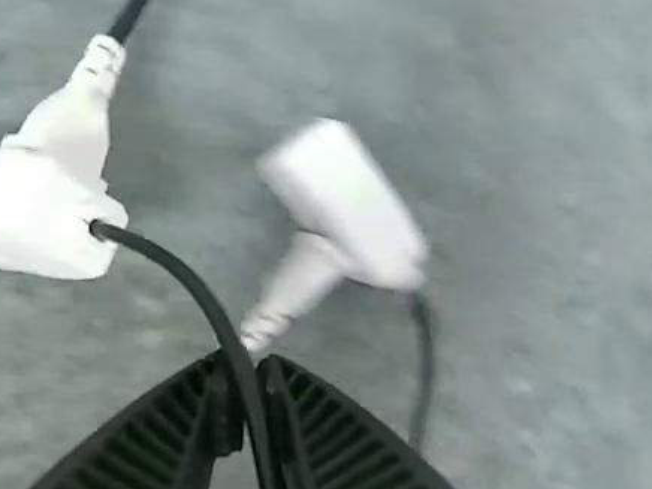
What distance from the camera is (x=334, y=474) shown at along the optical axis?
0.307 ft

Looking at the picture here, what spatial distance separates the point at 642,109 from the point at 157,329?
19.4cm

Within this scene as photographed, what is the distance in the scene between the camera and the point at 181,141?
0.202 metres

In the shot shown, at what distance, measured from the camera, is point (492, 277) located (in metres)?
0.238

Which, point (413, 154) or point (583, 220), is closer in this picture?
point (413, 154)

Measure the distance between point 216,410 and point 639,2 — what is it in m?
0.230

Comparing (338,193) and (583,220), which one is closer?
(338,193)

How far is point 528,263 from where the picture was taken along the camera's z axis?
24.3cm

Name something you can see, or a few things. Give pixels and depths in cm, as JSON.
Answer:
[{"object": "white socket", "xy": [6, 211], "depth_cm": 13.6}]

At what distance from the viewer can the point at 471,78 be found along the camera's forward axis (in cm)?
23.4

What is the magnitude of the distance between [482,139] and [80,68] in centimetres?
13.3

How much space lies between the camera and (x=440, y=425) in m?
0.231

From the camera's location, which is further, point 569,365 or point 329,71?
point 569,365

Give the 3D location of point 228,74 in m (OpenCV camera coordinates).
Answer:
(-0.030, -0.052, 0.207)

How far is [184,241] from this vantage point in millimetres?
202

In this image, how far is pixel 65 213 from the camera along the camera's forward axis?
5.54 inches

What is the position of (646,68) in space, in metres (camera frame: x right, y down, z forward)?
(0.120, -0.066, 0.260)

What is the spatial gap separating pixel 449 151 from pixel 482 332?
0.064m
